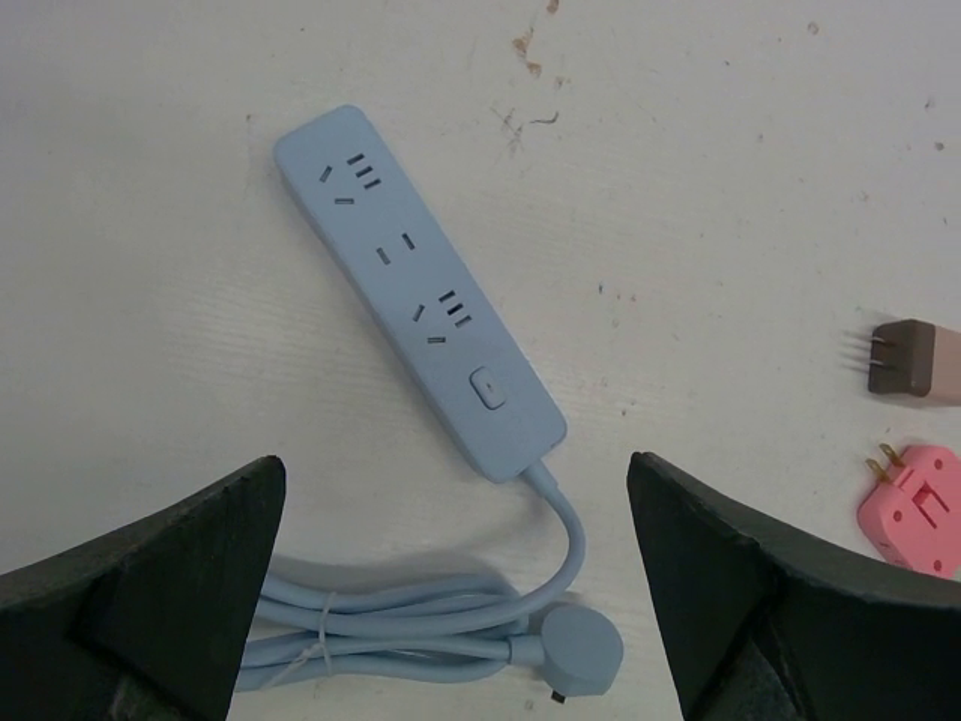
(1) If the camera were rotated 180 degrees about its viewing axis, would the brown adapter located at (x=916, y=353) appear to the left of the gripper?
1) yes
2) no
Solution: 1) yes
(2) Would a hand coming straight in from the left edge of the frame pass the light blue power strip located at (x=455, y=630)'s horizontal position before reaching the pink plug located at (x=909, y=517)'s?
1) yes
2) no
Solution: 1) yes
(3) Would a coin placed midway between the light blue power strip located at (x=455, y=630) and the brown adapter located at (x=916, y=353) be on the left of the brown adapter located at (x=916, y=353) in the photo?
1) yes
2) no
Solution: 1) yes
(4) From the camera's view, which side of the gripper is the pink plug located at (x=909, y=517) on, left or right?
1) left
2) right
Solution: 2) right
